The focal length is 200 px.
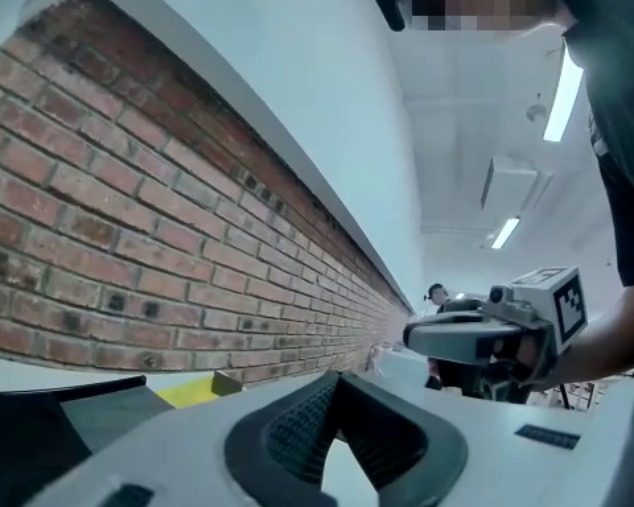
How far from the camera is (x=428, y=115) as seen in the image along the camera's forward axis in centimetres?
172.4

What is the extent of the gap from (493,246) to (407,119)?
3021mm

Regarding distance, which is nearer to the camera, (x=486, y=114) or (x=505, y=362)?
(x=505, y=362)

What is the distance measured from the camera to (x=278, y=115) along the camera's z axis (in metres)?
0.46

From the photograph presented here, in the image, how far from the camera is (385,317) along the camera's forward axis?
2145mm

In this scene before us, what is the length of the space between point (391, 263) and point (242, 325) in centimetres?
132.2

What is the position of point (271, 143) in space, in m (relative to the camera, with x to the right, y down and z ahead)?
(-0.140, -0.332, 0.565)

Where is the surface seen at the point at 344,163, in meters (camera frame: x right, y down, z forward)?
(0.103, -0.365, 0.767)

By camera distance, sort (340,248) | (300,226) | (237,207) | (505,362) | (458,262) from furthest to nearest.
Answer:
(458,262), (340,248), (300,226), (237,207), (505,362)

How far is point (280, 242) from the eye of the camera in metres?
0.72

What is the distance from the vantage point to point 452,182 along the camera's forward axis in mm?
2470

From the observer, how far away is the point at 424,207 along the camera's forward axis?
3224 millimetres

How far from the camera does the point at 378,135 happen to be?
109.2 centimetres

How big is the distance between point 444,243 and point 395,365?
10.430 ft

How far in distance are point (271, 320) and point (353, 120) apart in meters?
0.90

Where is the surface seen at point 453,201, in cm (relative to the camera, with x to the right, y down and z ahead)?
(220.3, -90.4, 279.8)

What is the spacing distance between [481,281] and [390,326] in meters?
2.75

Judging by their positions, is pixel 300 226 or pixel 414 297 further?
pixel 414 297

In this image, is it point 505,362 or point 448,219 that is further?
point 448,219

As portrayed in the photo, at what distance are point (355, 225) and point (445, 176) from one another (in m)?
2.40

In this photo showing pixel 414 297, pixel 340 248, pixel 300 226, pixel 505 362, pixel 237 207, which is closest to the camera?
pixel 505 362

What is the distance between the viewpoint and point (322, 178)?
67.0 centimetres

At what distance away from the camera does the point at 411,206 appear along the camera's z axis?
7.375 feet
